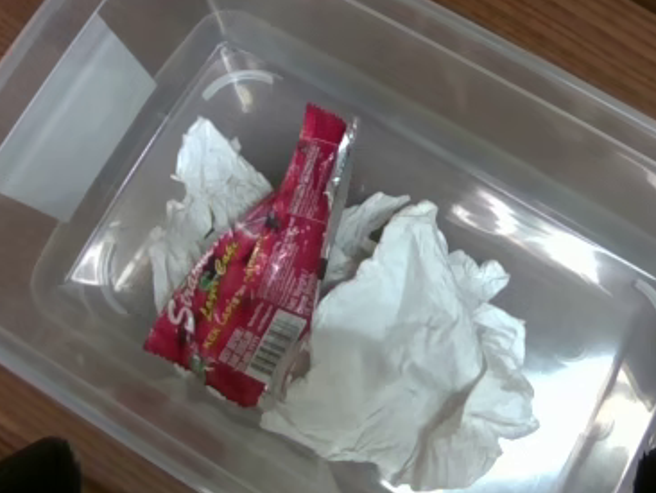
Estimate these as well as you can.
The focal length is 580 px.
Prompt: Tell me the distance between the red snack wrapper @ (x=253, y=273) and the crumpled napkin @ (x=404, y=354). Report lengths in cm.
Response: 7.8 centimeters or so.

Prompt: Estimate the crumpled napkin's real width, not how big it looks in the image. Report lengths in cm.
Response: Somewhere near 10.5 centimeters.

